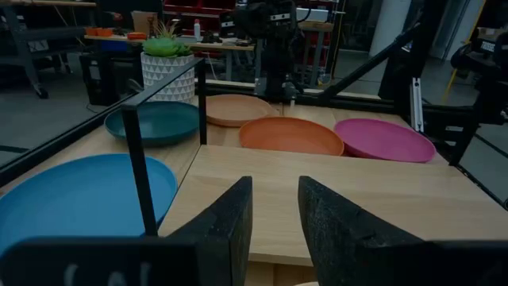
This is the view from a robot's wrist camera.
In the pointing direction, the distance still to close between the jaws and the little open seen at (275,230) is 12.7 centimeters.
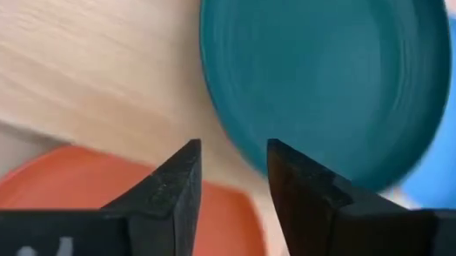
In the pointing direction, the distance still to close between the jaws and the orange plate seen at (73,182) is 5.0 centimeters.
